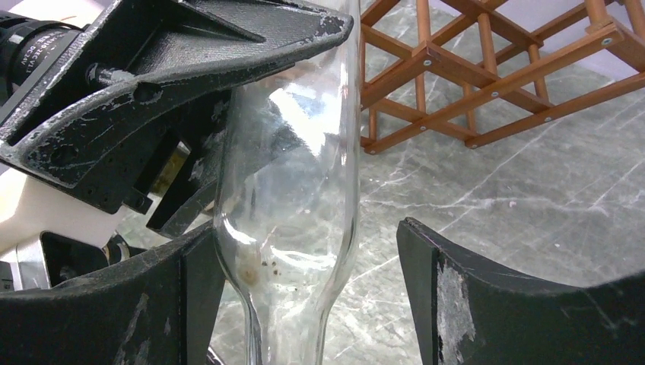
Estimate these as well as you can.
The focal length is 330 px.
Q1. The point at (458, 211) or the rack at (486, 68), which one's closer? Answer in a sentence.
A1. Measured from the camera, the closer of the rack at (486, 68) and the point at (458, 211) is the rack at (486, 68).

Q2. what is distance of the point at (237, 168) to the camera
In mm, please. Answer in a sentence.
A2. The point at (237, 168) appears at a camera distance of 131 millimetres.

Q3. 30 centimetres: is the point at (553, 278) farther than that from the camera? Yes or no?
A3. Yes.

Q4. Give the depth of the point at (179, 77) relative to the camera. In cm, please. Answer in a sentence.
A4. The z-distance from the camera to the point at (179, 77) is 11.2 centimetres.

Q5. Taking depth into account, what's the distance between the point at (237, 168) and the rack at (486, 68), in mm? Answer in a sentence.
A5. A string stretched from the point at (237, 168) to the rack at (486, 68) would measure 354 millimetres.

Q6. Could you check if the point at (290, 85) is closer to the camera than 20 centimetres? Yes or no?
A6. Yes.

